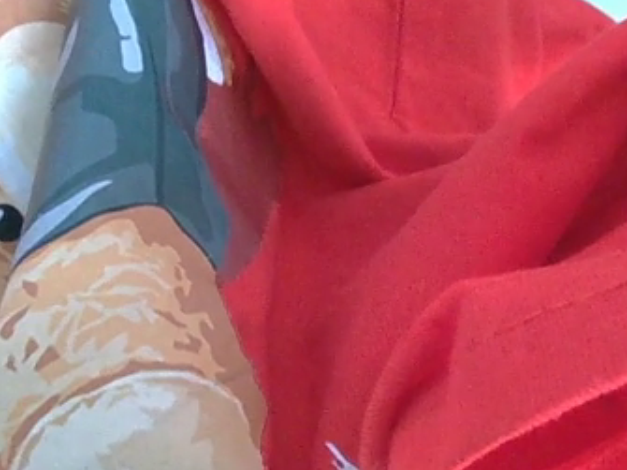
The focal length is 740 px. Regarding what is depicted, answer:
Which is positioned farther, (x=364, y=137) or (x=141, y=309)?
(x=364, y=137)

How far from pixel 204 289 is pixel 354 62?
0.114 m

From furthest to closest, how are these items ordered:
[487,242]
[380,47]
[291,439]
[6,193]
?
[380,47], [6,193], [291,439], [487,242]

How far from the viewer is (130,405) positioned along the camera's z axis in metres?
0.123

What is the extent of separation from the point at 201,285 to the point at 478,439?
0.073 meters

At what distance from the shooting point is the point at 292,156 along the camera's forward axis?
195 millimetres

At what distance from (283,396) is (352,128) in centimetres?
7.4

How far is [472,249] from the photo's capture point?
0.121 meters

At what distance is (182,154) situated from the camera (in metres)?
0.154

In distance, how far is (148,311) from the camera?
13.0cm

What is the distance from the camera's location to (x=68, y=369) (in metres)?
0.125

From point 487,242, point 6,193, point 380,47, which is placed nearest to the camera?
point 487,242

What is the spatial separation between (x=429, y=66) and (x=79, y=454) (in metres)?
0.165

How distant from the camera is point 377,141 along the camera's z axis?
20.0cm

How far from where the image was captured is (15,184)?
0.556 feet

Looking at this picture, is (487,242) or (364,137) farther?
(364,137)

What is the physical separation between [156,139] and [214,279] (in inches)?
1.21

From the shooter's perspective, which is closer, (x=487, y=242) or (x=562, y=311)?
(x=562, y=311)

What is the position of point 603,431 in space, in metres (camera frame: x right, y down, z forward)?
(0.046, 0.031, 0.112)

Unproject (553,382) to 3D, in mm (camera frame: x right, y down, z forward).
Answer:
(26, 16, 78)

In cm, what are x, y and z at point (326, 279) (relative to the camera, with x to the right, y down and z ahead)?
(0.3, 1.0, 16.7)

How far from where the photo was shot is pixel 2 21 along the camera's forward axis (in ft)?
0.581

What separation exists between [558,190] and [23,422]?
0.097 metres
